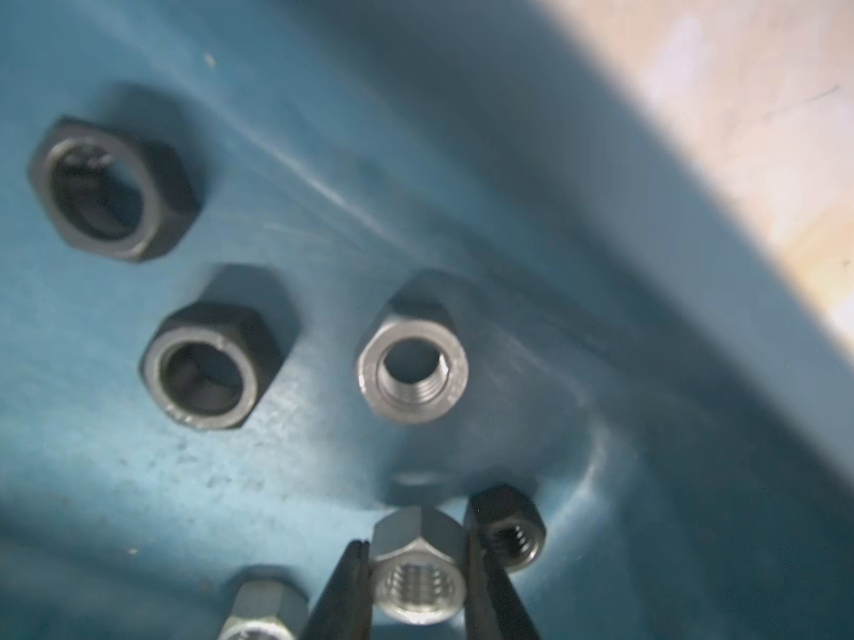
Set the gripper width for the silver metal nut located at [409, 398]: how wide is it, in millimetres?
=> about 26 millimetres
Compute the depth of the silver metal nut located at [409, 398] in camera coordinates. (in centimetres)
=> about 9 centimetres
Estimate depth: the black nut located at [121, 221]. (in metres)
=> about 0.07 metres
